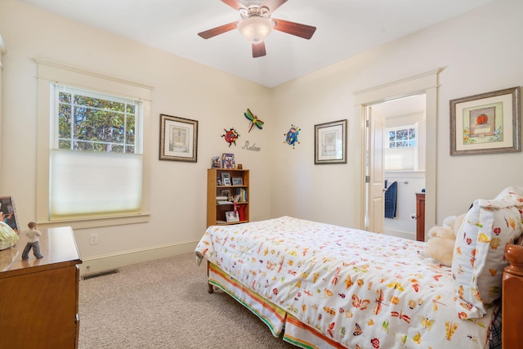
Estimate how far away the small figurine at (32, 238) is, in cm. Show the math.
Edge pixels: (33, 221), (36, 258)
Actual size ≈ 15.7 cm
Apparent size = √((36 − 33)² + (258 − 221)²) = 37 px
Focal length ≈ 240 px
Distance from the camera = focal length × actual size ÷ apparent size = 240 × 15.7 ÷ 37 = 101.8 cm
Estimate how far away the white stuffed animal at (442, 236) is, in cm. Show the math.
Edge pixels: (464, 213), (449, 266)
Actual size ≈ 29.4 cm
Apparent size = √((464 − 449)² + (266 − 213)²) = 55 px
Distance from the camera = focal length × actual size ÷ apparent size = 240 × 29.4 ÷ 55 = 128.3 cm
